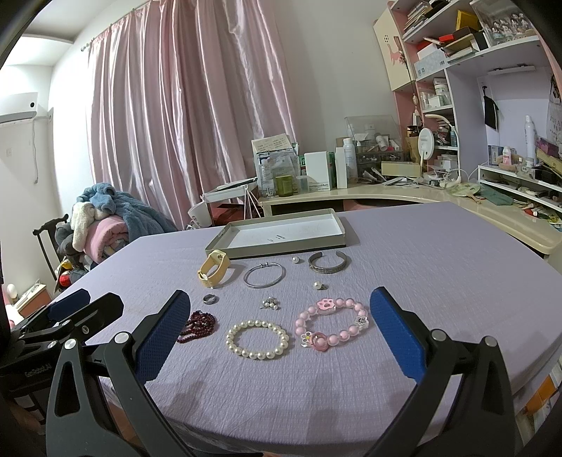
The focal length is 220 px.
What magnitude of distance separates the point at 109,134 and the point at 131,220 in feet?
2.901

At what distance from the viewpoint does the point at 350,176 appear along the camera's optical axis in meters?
1.139

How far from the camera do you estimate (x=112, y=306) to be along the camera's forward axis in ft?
0.346

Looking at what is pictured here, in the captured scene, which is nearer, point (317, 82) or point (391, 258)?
point (391, 258)

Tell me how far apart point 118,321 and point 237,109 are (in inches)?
50.50

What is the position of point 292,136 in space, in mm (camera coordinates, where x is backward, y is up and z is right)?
(-1175, 531, 67)

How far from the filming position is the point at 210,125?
3.965ft

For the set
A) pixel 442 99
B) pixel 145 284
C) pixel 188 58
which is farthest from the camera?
pixel 188 58

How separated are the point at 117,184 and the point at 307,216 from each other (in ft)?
5.075

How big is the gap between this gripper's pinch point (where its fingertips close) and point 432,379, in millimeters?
99

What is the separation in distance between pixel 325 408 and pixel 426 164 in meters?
1.195

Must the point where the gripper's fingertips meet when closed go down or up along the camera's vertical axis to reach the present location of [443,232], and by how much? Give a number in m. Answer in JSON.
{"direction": "up", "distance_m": 0.028}

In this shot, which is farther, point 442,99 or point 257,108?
point 257,108

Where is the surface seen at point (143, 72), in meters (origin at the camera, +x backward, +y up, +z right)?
(-1.010, 1.121, -0.983)

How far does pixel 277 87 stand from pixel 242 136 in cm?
37.8

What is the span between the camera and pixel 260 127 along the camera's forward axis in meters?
1.215

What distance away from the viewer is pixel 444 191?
0.719 m

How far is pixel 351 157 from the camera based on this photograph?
1109 mm

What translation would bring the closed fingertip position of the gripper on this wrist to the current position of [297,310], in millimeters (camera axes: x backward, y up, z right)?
(-143, -72, 21)

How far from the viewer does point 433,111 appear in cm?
76.9

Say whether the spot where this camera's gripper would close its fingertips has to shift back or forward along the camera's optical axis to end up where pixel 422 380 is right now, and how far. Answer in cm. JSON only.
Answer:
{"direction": "back", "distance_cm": 8.6}

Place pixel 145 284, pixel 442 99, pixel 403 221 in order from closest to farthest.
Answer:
pixel 145 284 < pixel 403 221 < pixel 442 99

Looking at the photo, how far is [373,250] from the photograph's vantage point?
1.267 feet

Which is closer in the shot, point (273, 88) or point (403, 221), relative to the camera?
point (403, 221)

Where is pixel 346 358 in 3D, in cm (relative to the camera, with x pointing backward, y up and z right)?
(-18.5, -13.2, 6.7)

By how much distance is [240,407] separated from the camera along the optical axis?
0.478ft

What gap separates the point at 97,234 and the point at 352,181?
1.419m
